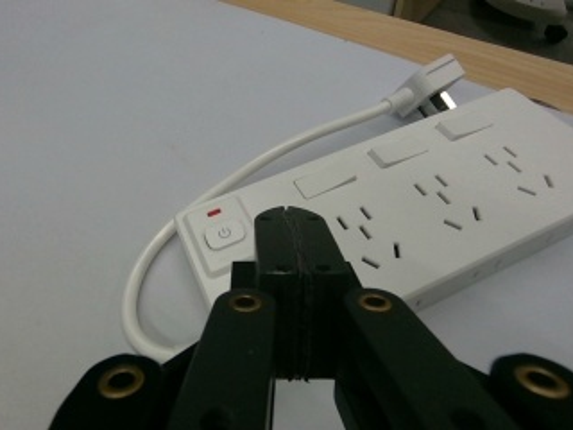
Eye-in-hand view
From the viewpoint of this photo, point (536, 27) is fifty-eight inches away.
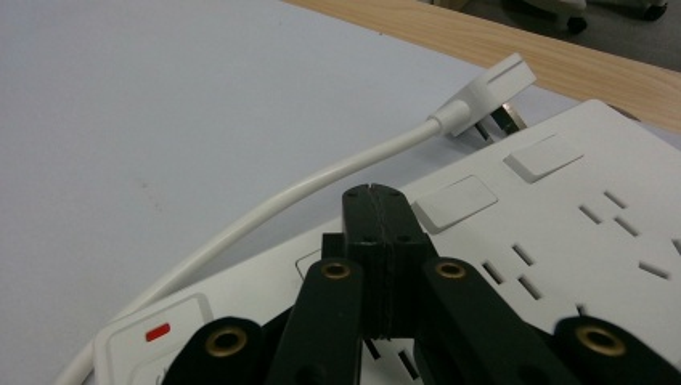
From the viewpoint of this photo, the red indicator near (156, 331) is four inches away.
